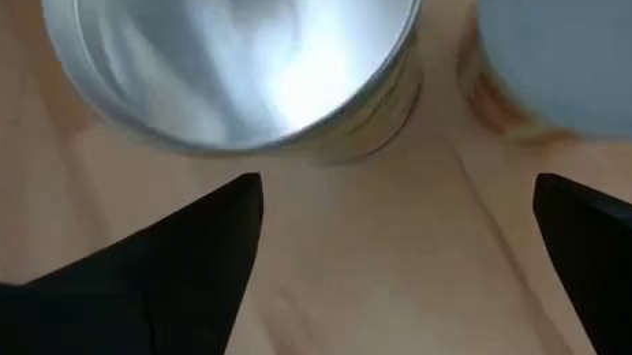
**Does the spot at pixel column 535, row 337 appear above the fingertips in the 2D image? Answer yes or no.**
no

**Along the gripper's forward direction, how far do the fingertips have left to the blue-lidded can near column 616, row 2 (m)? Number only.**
0.018

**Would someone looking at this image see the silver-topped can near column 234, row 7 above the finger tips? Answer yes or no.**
yes

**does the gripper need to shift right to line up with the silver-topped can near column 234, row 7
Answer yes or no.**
no

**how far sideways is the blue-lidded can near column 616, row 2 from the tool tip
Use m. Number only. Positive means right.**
+0.053

